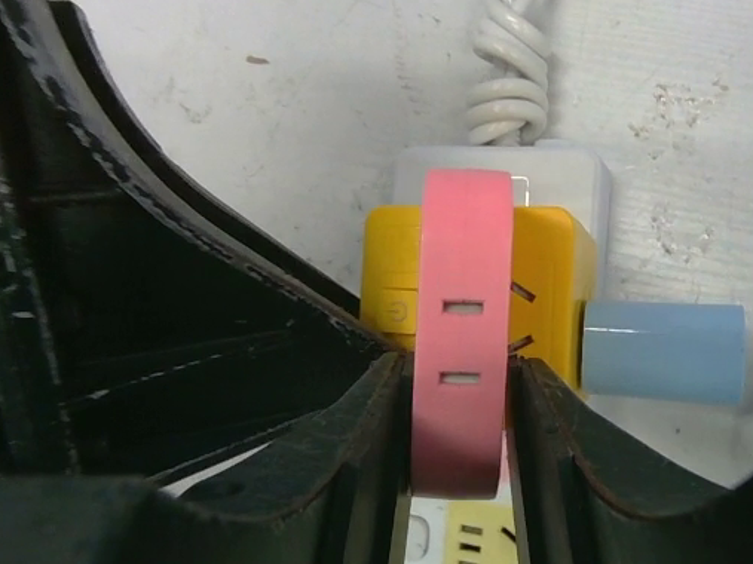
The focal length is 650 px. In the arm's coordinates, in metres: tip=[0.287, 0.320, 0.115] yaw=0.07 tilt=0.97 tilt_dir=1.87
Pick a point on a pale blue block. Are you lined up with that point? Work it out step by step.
Pale blue block: pixel (666, 352)
Where the gripper would land if lowered vertically: (551, 350)
Gap right in the picture ≈ 0.044 m
Gap up in the picture ≈ 0.002 m
Picture right, in the arm's axes = (cos(yaw), sin(yaw)) = (cos(0.07), sin(0.07)) = (0.998, 0.070)
Picture up, in the arm's axes = (-sin(yaw), cos(yaw)) = (-0.070, 0.998)
Move = gap right * picture right + gap up * picture up = 0.044 * (0.998, 0.070) + 0.002 * (-0.070, 0.998) = (0.044, 0.005) m
Target = tip + move = (0.287, 0.320) + (0.044, 0.005) = (0.331, 0.325) m
Distance to move = sqrt(0.044^2 + 0.005^2) = 0.044 m
Lined up (within 0.02 m)? 0.044 >= 0.02, so no
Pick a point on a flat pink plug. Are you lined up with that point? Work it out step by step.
Flat pink plug: pixel (461, 333)
Where the gripper would land if lowered vertically: (551, 350)
Gap right in the picture ≈ 0.010 m (as if seen from straight overhead; perspective puts the point's pixel left of the landing spot)
Gap up in the picture ≈ 0.007 m
Picture right, in the arm's axes = (cos(yaw), sin(yaw)) = (cos(0.07), sin(0.07)) = (0.998, 0.070)
Picture up, in the arm's axes = (-sin(yaw), cos(yaw)) = (-0.070, 0.998)
Move = gap right * picture right + gap up * picture up = 0.010 * (0.998, 0.070) + 0.007 * (-0.070, 0.998) = (0.009, 0.008) m
Target = tip + move = (0.287, 0.320) + (0.009, 0.008) = (0.296, 0.328) m
Distance to move = sqrt(0.009^2 + 0.008^2) = 0.012 m
Lined up (within 0.02 m)? 0.012 < 0.02, so yes
